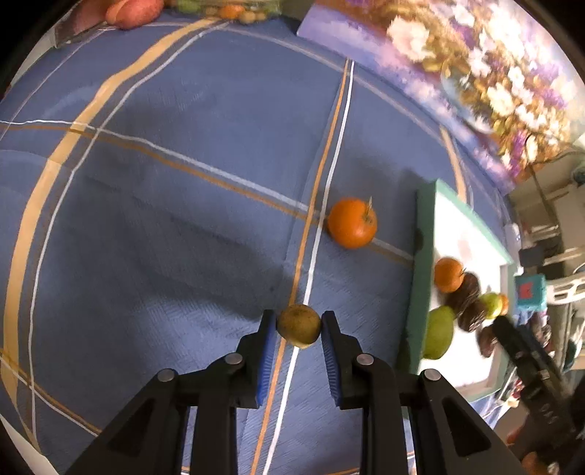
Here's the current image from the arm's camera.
The small brownish-green round fruit seen at column 299, row 322 — depth? Give it in mm. Tell me briefly.
That's 102 millimeters.
The dark brown wrinkled fruit seen at column 470, row 320 — depth? Give it in mm. Tell me briefly.
That's 190 millimeters.
The orange seen at column 352, row 221 — depth? Give it in mm. Tell me briefly.
That's 140 millimeters.
How wide is the small brownish-green round fruit seen at column 299, row 322 from the gripper's point of view? Give it in mm. Tell me briefly.
I'd put it at 22 millimeters.
